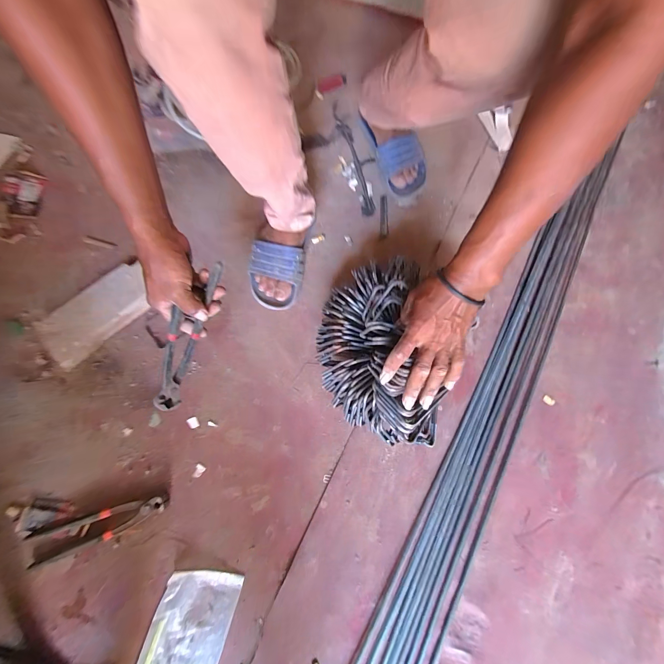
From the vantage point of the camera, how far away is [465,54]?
0.330 meters

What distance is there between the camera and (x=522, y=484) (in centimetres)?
52.5

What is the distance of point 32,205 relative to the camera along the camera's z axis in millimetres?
700

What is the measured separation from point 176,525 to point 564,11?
31.82 inches

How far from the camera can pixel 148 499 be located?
19.75 inches

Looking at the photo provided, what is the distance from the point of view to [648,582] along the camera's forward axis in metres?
0.493

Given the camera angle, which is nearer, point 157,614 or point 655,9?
point 655,9

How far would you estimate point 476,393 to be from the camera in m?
0.569

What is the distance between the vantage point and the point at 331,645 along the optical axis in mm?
464

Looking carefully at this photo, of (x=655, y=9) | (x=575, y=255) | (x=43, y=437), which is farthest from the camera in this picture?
(x=575, y=255)

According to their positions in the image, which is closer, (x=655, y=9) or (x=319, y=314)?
(x=655, y=9)

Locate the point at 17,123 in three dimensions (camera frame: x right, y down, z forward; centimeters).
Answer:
(-81.8, -54.2, 78.7)

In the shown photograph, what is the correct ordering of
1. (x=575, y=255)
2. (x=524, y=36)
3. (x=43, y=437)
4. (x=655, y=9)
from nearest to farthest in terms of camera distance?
(x=655, y=9), (x=524, y=36), (x=43, y=437), (x=575, y=255)

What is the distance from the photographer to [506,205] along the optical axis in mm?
293

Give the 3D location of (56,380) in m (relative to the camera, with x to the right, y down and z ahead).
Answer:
(-0.533, 0.093, 0.586)

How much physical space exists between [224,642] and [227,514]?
0.175 m

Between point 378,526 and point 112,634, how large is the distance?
0.443 m

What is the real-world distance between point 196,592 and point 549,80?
76.6cm

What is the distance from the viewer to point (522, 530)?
507mm

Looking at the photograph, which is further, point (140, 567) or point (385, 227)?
point (385, 227)

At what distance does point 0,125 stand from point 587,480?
61.01 inches

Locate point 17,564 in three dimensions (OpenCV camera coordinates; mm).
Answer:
(-539, 398, 518)

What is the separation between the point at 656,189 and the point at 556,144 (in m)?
0.763
